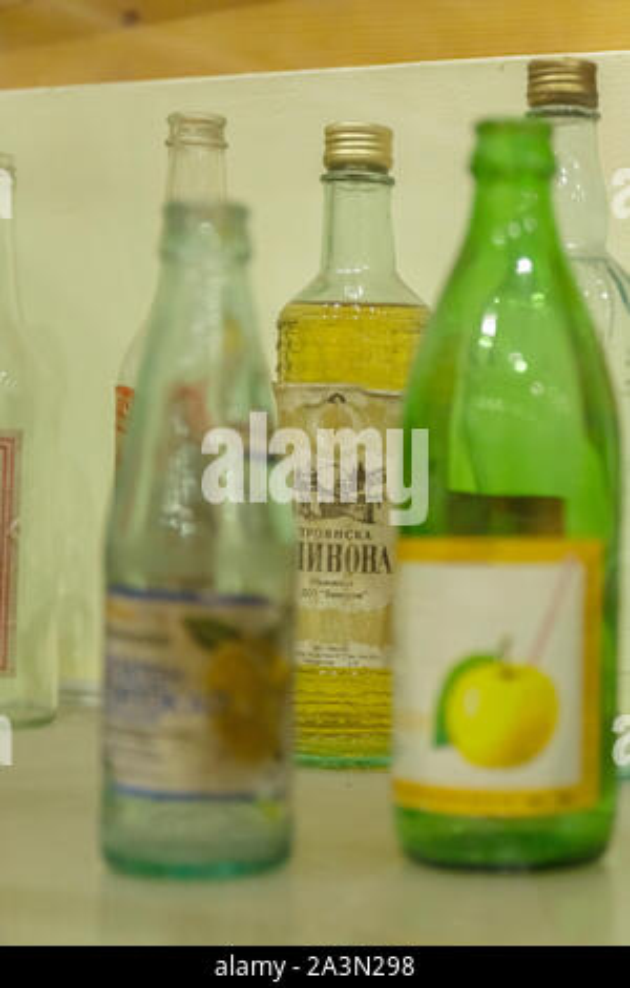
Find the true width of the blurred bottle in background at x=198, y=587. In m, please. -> 0.058
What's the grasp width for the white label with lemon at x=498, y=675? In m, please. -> 0.064
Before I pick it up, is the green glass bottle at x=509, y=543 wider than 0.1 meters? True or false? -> False.
